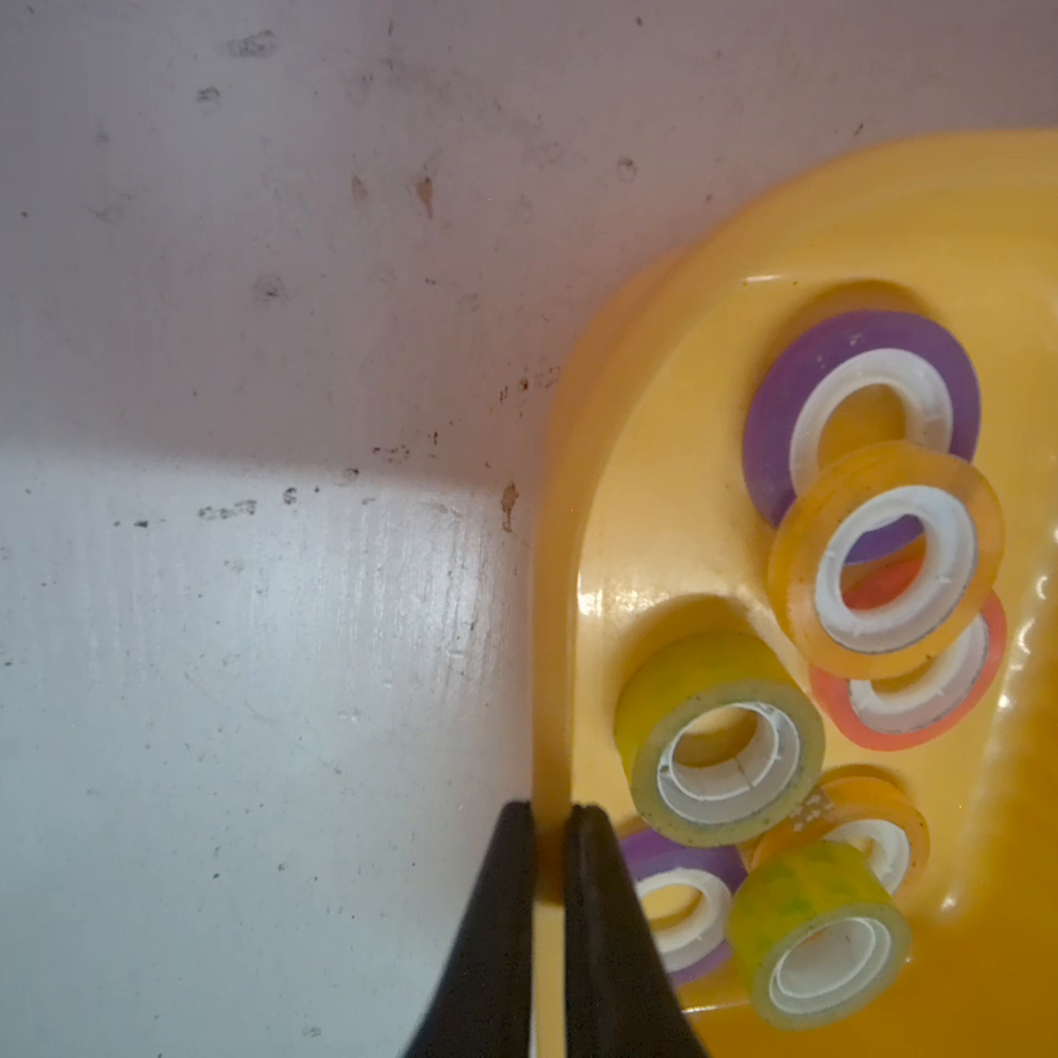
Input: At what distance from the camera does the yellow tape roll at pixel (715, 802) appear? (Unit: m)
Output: approx. 0.162m
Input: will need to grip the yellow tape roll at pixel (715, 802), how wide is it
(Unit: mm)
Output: approx. 48mm
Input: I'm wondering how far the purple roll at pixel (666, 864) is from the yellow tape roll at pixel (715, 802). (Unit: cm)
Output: approx. 2.7cm
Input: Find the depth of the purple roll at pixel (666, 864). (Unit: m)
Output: approx. 0.174m
